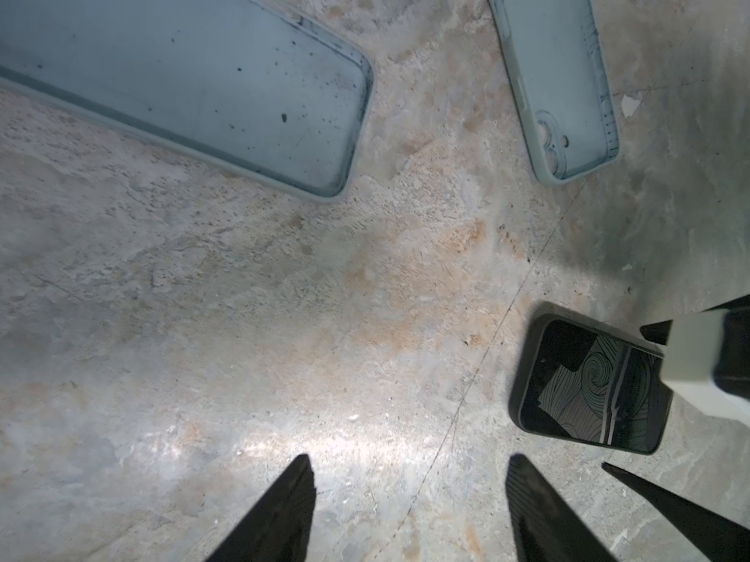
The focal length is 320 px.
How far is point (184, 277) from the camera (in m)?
0.142
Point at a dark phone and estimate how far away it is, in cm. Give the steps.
Location: (591, 395)
Edges: (580, 441), (607, 331)
Apparent size = √((607 - 580)² + (441 - 331)²) = 113 px
Actual size ≈ 7.6 cm
Distance from the camera = focal length × actual size / apparent size = 320 × 7.6 / 113 = 21.5 cm
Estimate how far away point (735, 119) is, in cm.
28.2
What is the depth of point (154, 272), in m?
0.138
